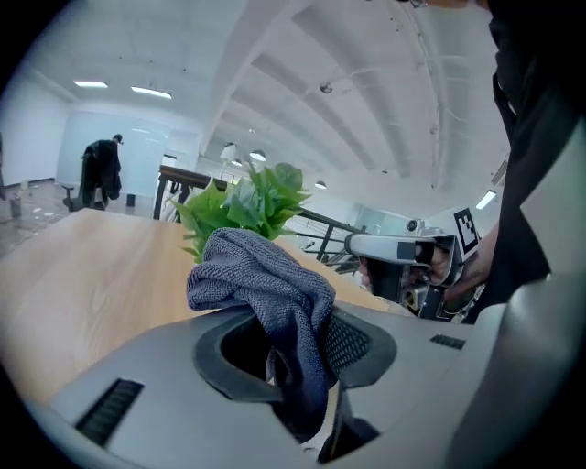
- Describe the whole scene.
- A fisheye view shows a gripper with a bunched cloth above a light wooden table, with a leafy green plant just behind it. On the right, a person in dark clothing holds another device with a black-and-white marker on it. Beyond is a bright room with white walls, ceiling lights and a person in dark clothes on the left.
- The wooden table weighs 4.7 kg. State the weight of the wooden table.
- 4.7 kg
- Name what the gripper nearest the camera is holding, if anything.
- It is holding a dark grey-blue cloth.
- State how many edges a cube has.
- A cube has 12 edges.
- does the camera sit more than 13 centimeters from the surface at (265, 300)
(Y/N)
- N
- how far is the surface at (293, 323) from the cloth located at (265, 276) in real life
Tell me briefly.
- The distance of the cloth located at (265, 276) from the surface at (293, 323) is about 3.6 centimeters.
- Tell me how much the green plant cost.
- The photo doesn't show the plant's price, so I can't tell.
